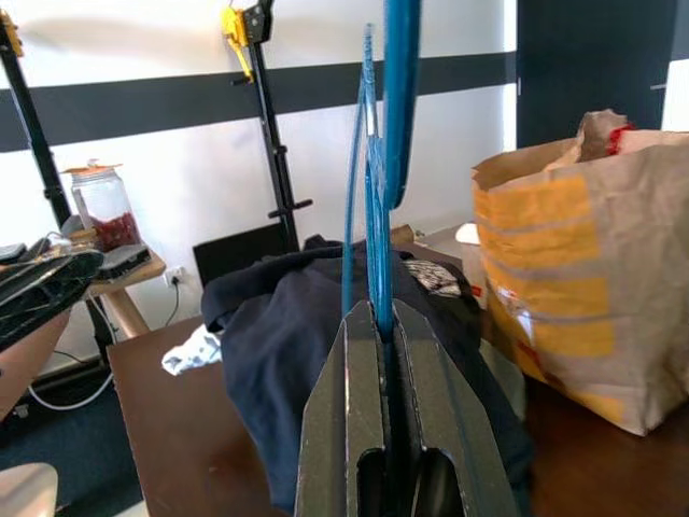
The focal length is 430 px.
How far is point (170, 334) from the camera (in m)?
0.66
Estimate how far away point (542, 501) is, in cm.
34.7
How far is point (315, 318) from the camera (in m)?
0.36
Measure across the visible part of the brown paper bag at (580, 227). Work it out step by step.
Real span ≈ 27.2 cm
Endpoints: (580, 129), (580, 402)
Span in pixels = 402 − 129 = 273 px
